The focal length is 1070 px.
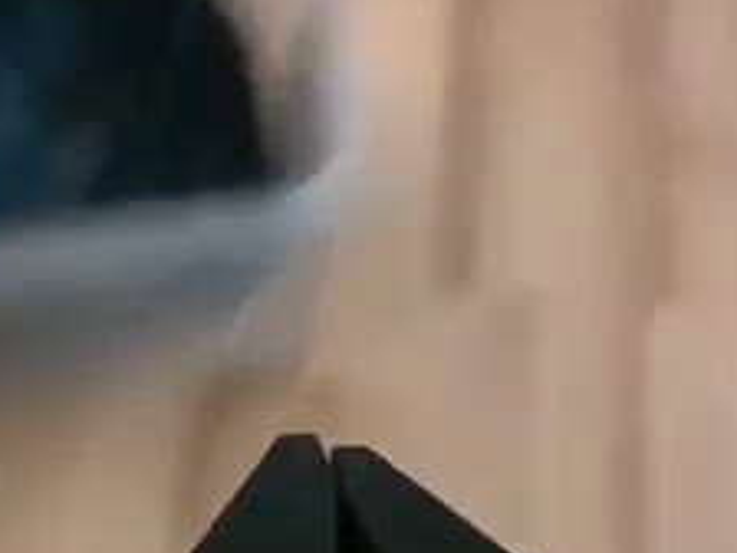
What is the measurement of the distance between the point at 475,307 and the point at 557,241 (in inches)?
1.87

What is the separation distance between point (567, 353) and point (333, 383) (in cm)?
9.6

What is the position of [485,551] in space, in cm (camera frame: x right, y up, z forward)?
(0.8, -2.0, 7.9)

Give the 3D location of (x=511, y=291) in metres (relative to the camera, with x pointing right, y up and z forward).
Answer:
(0.058, -0.006, 0.456)

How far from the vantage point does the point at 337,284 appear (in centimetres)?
45.6

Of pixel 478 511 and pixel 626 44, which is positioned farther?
pixel 626 44

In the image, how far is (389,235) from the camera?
0.467 metres

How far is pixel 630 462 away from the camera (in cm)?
42.5

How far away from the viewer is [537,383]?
438 mm

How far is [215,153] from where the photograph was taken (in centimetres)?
38.5

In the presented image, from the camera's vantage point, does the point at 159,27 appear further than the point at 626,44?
No

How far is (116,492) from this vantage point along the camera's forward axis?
414 mm

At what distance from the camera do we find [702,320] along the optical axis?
17.82 inches

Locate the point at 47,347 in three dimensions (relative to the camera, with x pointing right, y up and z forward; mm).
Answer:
(-137, -30, 440)

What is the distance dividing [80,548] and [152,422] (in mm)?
57

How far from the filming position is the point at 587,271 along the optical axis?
46.2 cm

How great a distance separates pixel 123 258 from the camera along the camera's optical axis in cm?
33.3

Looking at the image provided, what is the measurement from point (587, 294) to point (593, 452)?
6.8 centimetres

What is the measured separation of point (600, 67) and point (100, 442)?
0.283 metres

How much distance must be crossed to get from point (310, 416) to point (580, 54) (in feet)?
0.708
